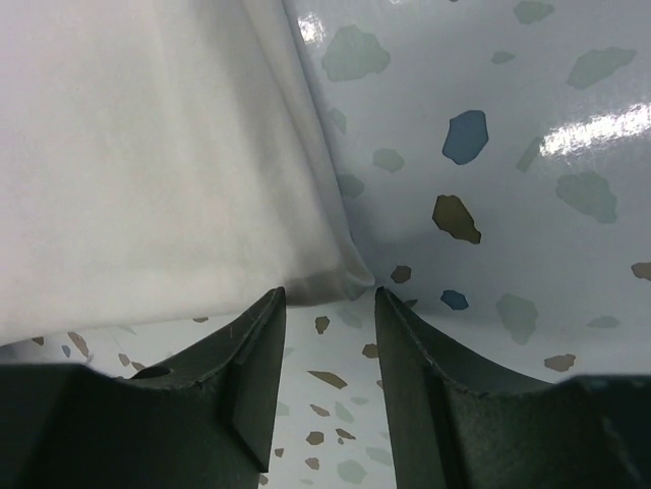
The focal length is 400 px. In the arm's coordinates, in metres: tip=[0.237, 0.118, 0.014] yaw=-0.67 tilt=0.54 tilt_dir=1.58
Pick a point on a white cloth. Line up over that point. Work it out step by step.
White cloth: at (168, 182)
Going straight down, the gripper lands at: (329, 298)
Gap right in the image ~ -0.058 m
Gap up in the image ~ 0.041 m
Image right, in the arm's axes = (cos(yaw), sin(yaw)) = (cos(-0.67), sin(-0.67)) = (0.784, -0.621)
Image up, in the arm's axes = (-sin(yaw), cos(yaw)) = (0.621, 0.784)
Move = gap right * image right + gap up * image up = -0.058 * (0.784, -0.621) + 0.041 * (0.621, 0.784) = (-0.020, 0.068) m
New position = tip + move = (0.237, 0.118) + (-0.020, 0.068) = (0.217, 0.186) m
Distance to move = sqrt((-0.020)**2 + 0.068**2) = 0.071 m
Already lined up (within 0.02 m)? 0.071 >= 0.02, so no
